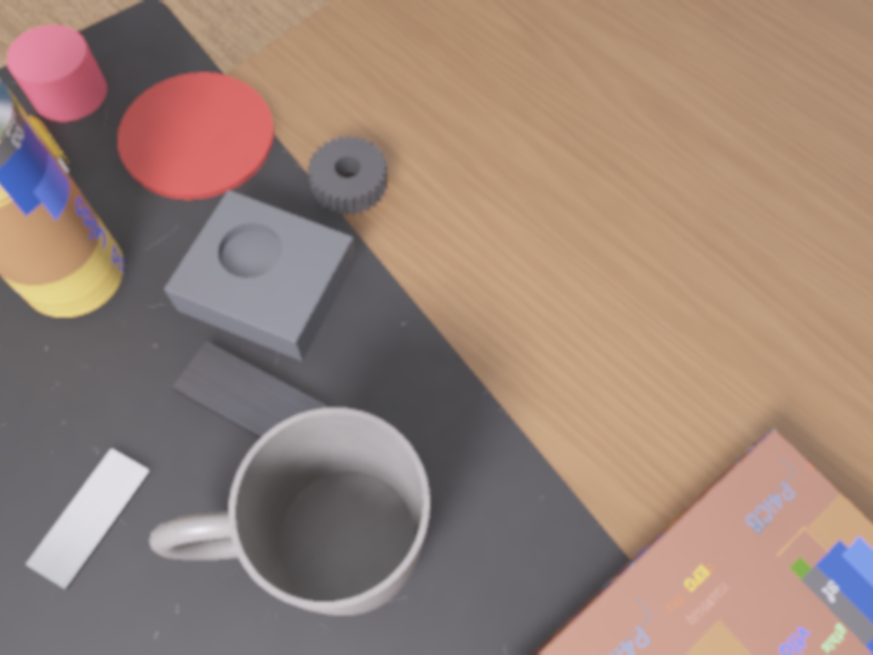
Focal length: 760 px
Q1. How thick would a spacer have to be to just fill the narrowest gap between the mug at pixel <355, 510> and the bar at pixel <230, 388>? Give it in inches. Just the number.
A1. 0.5

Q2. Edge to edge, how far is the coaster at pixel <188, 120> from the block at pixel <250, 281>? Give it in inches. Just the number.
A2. 0.7

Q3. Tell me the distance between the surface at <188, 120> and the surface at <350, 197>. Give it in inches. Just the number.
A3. 4.6

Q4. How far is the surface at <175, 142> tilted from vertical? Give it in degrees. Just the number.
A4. 90

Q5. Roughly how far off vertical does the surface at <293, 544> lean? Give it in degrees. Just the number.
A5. 90

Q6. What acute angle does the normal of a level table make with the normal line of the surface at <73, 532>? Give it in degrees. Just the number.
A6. 0

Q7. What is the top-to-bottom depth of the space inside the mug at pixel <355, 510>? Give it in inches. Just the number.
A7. 3.2

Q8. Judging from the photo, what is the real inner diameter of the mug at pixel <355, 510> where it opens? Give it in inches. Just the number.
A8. 2.7

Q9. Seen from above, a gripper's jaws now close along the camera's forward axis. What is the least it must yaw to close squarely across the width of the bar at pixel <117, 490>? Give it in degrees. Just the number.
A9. 62

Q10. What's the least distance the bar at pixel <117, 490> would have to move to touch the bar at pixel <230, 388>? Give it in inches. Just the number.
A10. 1.5

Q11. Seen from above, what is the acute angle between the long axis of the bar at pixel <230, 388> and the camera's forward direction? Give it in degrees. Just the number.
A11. 65

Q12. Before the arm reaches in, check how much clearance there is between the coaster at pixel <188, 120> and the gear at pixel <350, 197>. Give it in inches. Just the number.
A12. 1.2

